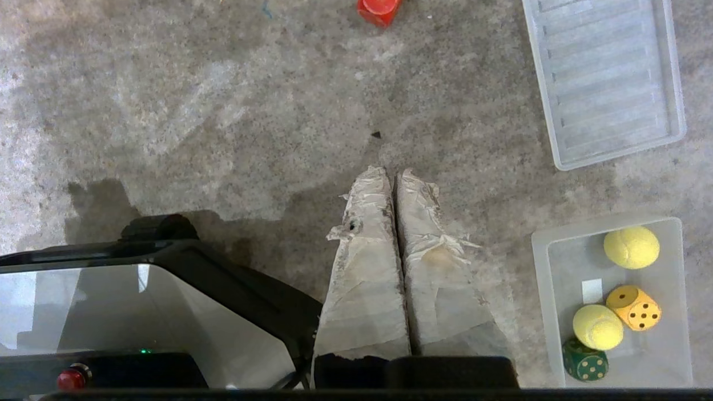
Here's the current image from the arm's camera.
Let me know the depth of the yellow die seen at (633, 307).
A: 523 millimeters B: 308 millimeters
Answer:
A
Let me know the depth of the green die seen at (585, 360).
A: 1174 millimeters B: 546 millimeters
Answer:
B
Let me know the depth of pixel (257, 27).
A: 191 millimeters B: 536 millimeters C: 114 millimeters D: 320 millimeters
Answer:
B
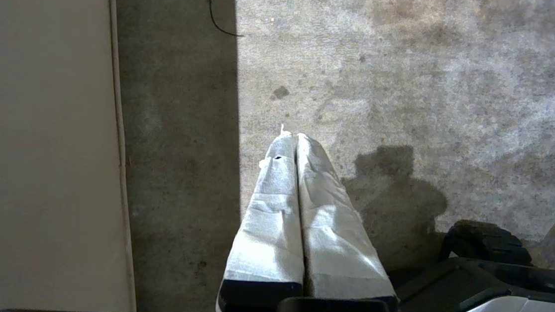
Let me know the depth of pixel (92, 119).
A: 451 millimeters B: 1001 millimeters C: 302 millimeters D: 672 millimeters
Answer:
C
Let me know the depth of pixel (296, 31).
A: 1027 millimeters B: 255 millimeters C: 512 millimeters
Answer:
C
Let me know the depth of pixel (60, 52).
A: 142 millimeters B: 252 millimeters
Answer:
B
